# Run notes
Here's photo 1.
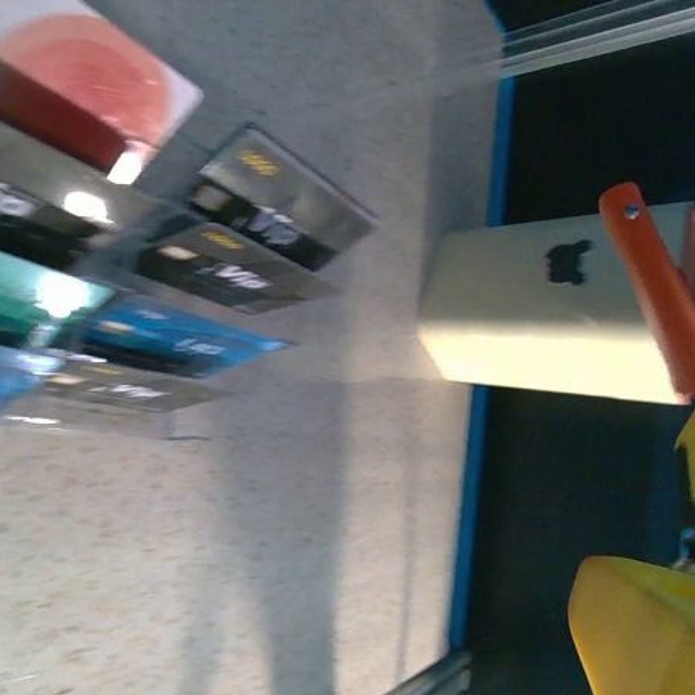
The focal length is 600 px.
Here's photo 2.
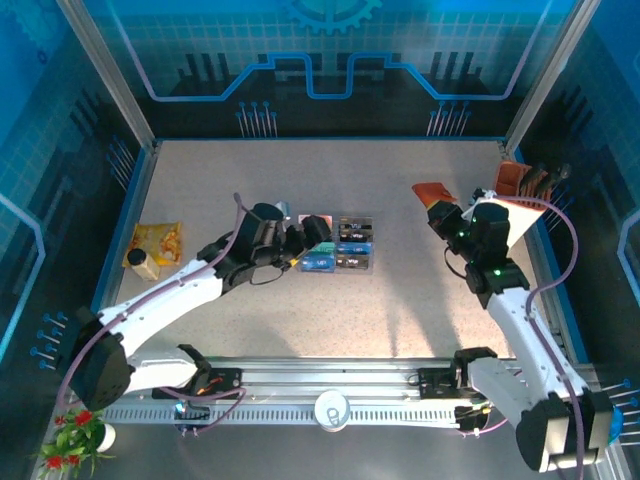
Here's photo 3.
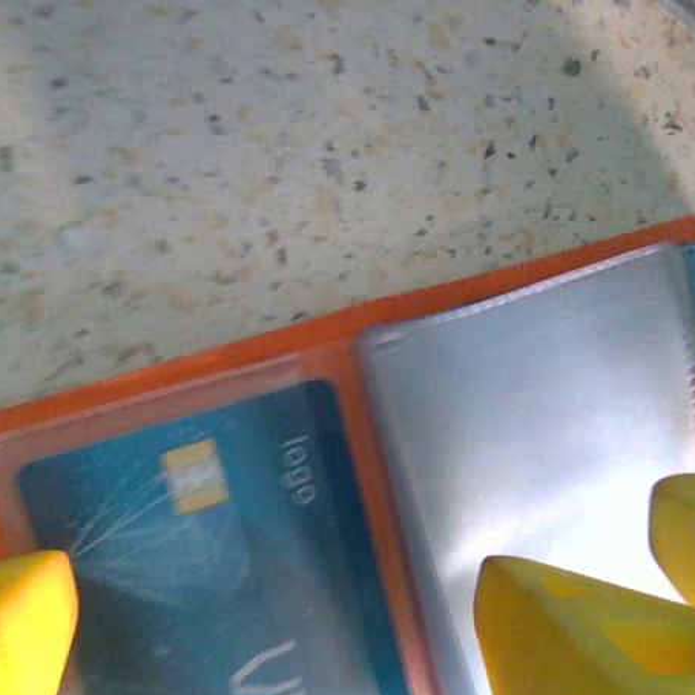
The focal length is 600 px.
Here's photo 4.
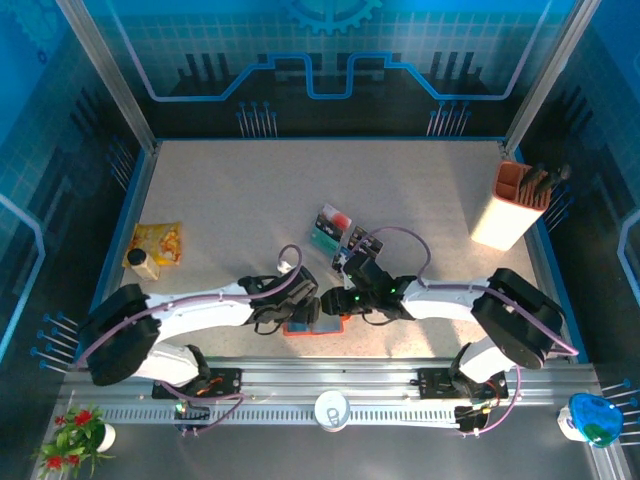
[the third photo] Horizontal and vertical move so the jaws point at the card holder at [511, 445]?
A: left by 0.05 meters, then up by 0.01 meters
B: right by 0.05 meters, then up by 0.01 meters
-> B
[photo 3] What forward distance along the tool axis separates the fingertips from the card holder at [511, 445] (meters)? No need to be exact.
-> 0.03 meters
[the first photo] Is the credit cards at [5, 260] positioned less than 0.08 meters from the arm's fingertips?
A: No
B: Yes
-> A
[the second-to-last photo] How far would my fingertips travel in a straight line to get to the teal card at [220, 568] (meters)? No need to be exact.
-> 0.02 meters
